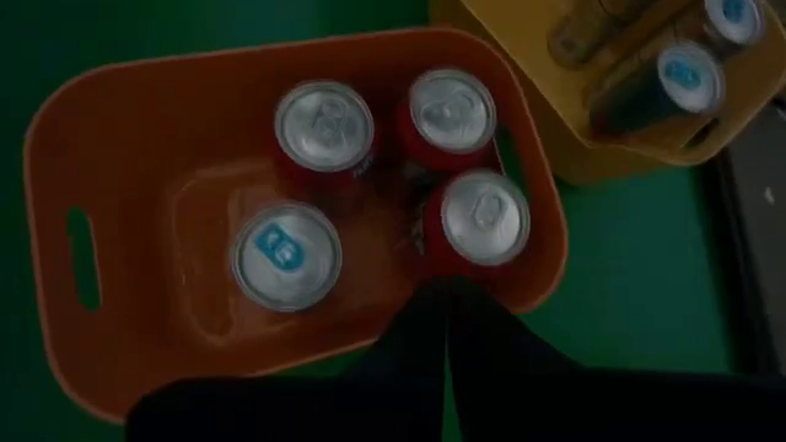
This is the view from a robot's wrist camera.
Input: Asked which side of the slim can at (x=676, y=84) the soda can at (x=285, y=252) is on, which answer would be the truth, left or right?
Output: left
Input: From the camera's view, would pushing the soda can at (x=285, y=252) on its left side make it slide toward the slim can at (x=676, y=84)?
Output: yes
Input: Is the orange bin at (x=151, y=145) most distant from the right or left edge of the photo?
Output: right
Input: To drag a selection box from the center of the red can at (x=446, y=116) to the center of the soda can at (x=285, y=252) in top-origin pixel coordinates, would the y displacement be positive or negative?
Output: positive
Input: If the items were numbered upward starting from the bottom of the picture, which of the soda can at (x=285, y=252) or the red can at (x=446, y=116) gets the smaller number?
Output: the soda can
